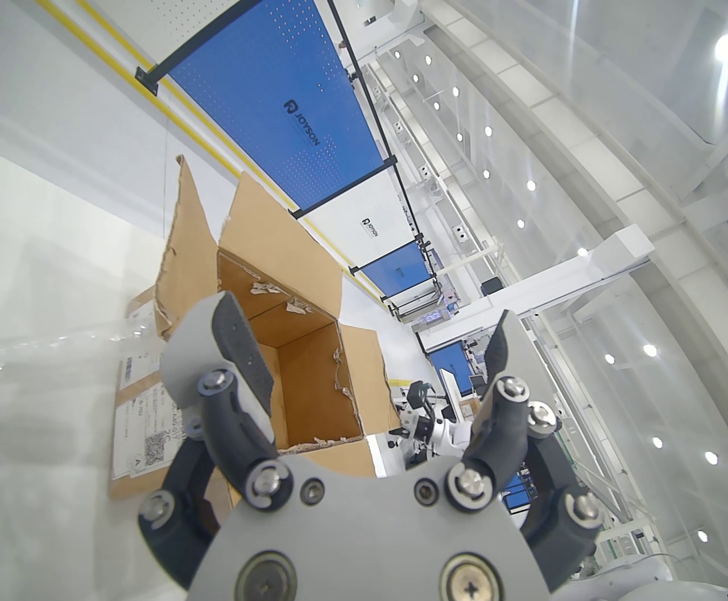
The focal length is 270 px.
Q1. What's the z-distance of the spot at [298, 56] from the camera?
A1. 1622 millimeters

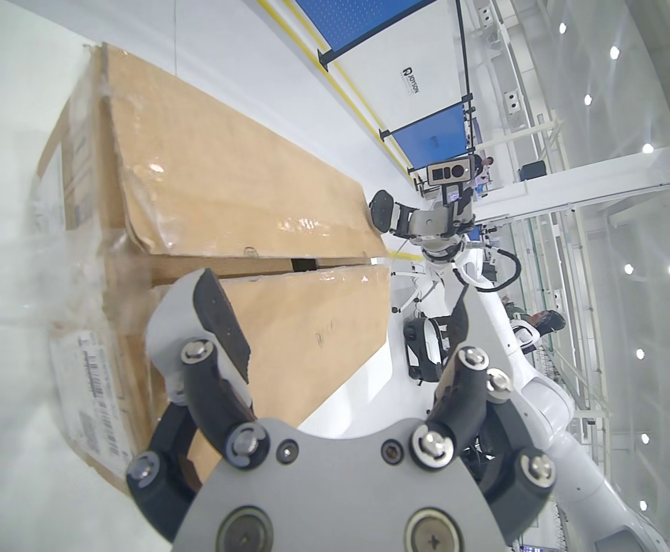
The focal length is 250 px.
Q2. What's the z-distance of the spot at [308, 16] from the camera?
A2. 1715 millimeters

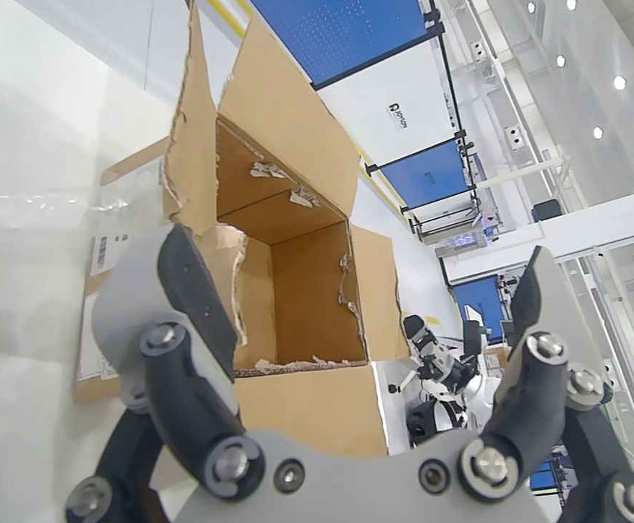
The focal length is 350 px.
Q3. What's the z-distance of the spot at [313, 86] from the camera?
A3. 2600 millimeters

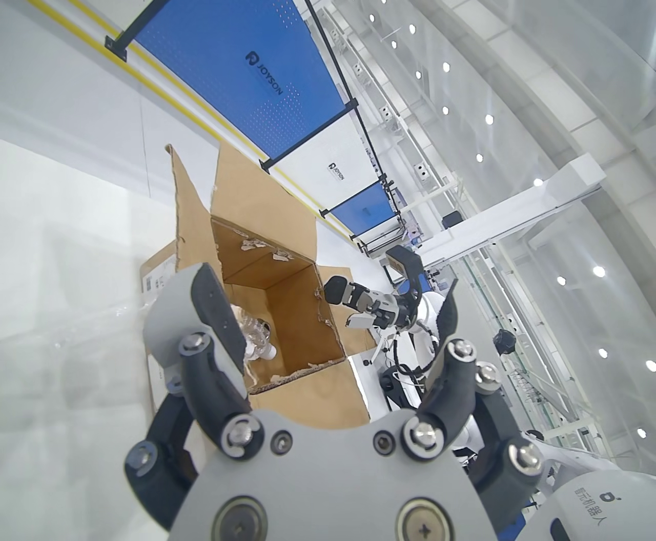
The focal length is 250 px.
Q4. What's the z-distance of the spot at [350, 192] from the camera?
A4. 3612 millimeters

